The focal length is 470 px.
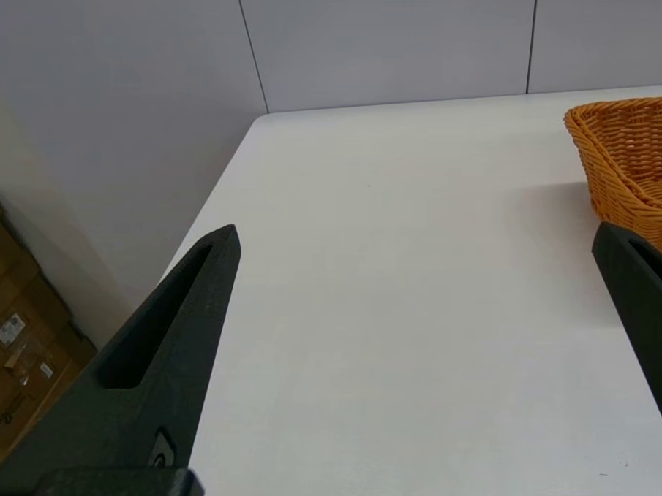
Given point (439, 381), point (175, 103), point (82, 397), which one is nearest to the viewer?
point (82, 397)

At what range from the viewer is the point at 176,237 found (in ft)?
3.02

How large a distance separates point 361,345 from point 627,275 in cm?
28.2

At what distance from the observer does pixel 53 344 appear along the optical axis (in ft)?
3.61

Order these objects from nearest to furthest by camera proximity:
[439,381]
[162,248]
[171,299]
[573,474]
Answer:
1. [171,299]
2. [573,474]
3. [439,381]
4. [162,248]

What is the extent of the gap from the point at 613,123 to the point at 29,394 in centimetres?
117.4

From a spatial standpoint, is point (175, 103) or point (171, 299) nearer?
point (171, 299)

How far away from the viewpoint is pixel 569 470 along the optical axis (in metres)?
0.27

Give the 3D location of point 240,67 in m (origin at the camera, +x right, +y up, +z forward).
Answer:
(-0.126, 0.257, 0.696)

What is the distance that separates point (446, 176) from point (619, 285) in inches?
17.61

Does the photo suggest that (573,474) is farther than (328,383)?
No

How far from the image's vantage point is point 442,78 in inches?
26.57

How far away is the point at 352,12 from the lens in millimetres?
632

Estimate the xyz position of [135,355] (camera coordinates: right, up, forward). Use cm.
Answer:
(-3.4, -1.9, 8.7)

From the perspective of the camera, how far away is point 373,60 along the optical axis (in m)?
0.67

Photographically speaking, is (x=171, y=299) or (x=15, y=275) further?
(x=15, y=275)

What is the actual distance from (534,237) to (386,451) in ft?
0.82

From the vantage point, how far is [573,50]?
24.83 inches

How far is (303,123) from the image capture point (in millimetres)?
690

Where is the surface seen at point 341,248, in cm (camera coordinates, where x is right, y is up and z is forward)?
(1.2, -0.1, 46.1)

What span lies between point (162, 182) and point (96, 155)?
4.15 inches

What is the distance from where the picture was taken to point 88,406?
0.243 ft

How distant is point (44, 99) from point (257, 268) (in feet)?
1.75
